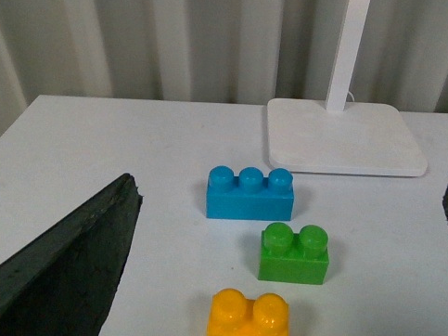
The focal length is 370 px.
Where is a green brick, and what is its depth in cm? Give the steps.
Pixel: (293, 257)
Edge pixels: (261, 250), (327, 255)
Size in pixels = √((327 - 261)² + (255 - 250)²) = 66 px
True size ≈ 6.2 cm
Distance = focal length · true size / size in pixels = 370 · 6.2 / 66 = 34.8 cm
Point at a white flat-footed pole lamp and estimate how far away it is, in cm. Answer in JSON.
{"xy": [330, 136], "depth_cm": 55.2}
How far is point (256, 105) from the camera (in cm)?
64.8
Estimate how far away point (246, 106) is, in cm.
64.4
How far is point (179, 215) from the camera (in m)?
0.429
